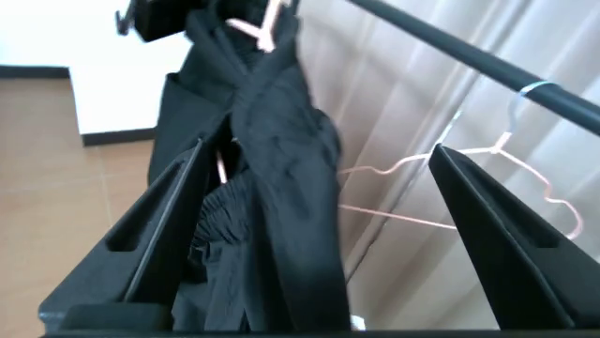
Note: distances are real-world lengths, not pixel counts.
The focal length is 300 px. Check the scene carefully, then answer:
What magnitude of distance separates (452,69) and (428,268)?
24.11 inches

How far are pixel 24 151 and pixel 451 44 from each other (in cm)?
186.9

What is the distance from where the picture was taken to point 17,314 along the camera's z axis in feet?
3.21

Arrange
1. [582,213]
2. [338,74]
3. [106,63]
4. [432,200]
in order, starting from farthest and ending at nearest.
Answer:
[106,63] > [338,74] > [432,200] > [582,213]

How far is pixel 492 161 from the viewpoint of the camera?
2.548ft

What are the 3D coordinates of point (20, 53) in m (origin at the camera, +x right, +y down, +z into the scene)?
(-1.613, -0.682, 1.735)

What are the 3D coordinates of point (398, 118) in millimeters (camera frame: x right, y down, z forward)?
(329, -166, 977)

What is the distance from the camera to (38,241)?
1165 millimetres

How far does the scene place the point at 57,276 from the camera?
3.596 feet

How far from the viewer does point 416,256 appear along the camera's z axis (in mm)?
1050

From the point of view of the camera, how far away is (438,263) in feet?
3.05

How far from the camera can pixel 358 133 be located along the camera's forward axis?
1.14m

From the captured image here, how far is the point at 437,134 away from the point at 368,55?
1.256 ft

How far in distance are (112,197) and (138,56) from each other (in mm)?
743

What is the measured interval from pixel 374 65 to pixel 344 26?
219 millimetres

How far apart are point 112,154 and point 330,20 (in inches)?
52.03

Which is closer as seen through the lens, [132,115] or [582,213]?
[582,213]

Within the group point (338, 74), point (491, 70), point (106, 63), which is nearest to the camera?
point (491, 70)

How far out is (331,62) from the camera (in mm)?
1208

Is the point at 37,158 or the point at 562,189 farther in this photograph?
the point at 37,158

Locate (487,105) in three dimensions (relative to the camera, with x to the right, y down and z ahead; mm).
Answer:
(472, -160, 743)

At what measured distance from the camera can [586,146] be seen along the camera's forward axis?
614 mm

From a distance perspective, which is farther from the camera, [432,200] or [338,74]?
[338,74]
